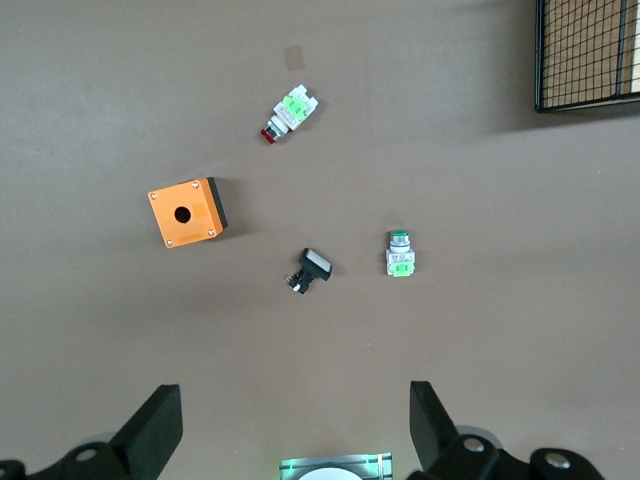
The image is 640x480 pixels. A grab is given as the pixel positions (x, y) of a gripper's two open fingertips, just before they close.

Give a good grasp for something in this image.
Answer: [[306, 274], [325, 250]]

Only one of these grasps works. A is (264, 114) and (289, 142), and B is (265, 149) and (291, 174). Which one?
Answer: A

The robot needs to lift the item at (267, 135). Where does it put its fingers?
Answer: [[273, 100], [304, 132]]

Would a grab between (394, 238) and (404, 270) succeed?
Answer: No

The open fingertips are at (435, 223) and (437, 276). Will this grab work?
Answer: No

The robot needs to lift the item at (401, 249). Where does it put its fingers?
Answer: [[379, 251], [418, 251]]

